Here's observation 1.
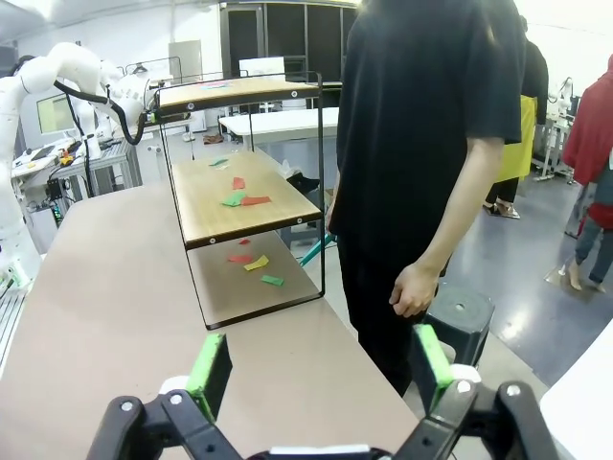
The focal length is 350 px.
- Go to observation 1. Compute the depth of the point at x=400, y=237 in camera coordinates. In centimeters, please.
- 69.6 centimeters
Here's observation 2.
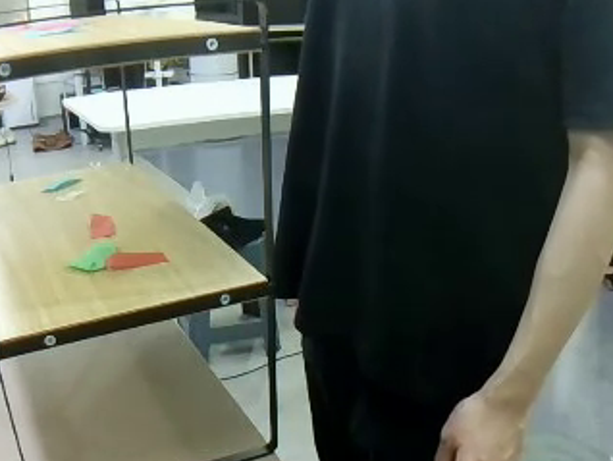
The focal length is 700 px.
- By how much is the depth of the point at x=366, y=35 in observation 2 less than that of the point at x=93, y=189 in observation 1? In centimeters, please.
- 152.0 centimeters
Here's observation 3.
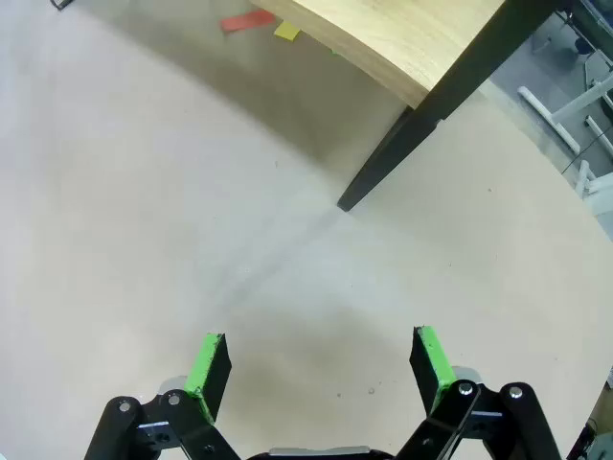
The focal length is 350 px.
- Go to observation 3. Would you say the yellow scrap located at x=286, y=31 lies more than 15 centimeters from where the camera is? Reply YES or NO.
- YES
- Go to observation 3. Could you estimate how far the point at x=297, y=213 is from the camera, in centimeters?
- 26.5 centimeters
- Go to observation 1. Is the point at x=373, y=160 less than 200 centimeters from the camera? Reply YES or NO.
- YES
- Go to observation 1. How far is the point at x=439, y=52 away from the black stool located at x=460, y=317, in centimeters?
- 91.6 centimeters
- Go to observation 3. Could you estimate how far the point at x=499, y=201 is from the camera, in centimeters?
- 29.2 centimeters
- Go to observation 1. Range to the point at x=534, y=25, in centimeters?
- 374.6 centimeters
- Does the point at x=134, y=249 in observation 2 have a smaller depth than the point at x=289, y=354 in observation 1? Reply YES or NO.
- NO
